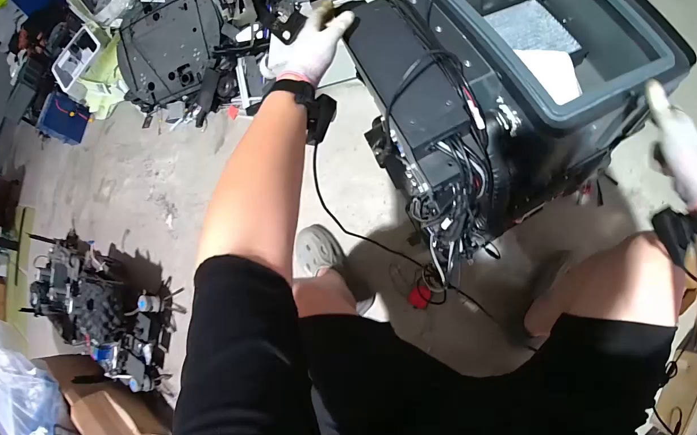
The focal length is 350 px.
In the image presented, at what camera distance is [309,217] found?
3.563 feet

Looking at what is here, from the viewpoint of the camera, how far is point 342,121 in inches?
43.43

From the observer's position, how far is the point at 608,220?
2.588ft

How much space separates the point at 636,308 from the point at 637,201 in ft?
2.091

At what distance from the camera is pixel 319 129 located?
1.520 ft

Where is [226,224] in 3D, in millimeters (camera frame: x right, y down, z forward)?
(-114, 6, 310)

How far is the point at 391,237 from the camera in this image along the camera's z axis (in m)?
0.970

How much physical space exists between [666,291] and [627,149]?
2.218 ft

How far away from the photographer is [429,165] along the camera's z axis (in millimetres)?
431

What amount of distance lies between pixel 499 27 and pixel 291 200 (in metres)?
0.551

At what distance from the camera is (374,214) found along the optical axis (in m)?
0.998

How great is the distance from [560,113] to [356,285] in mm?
762

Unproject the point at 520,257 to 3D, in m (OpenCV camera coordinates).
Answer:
(0.471, 0.112, 0.877)

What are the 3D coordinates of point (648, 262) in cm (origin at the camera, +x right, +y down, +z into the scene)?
(40.9, 6.2, 34.7)

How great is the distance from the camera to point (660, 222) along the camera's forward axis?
0.272m

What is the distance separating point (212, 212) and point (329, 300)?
0.253m

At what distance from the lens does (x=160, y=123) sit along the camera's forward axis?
4.799ft
